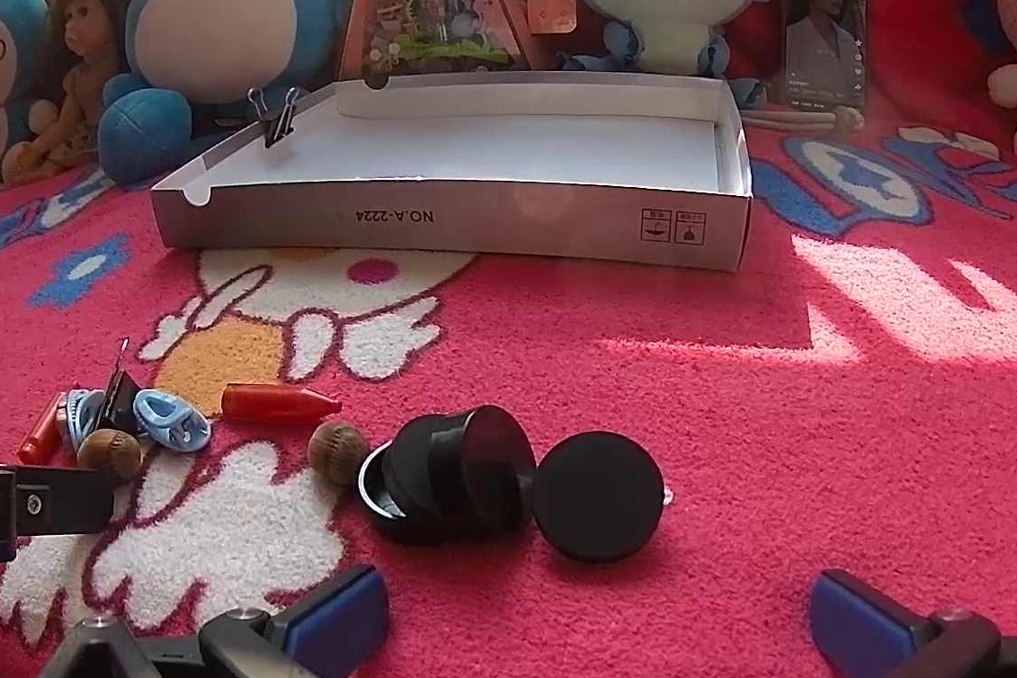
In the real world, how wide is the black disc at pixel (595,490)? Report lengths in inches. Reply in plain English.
Side to side, the width of the black disc at pixel (595,490) is about 1.2 in.
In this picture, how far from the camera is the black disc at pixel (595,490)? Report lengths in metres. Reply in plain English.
The distance between the lens and the black disc at pixel (595,490) is 0.163 m.
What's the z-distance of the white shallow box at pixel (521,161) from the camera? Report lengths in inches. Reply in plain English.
In this image, the depth of the white shallow box at pixel (521,161) is roughly 14.6 in.
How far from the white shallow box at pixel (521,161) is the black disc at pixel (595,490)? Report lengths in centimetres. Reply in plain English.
From the black disc at pixel (595,490) to the white shallow box at pixel (521,161) it is 26.9 cm.
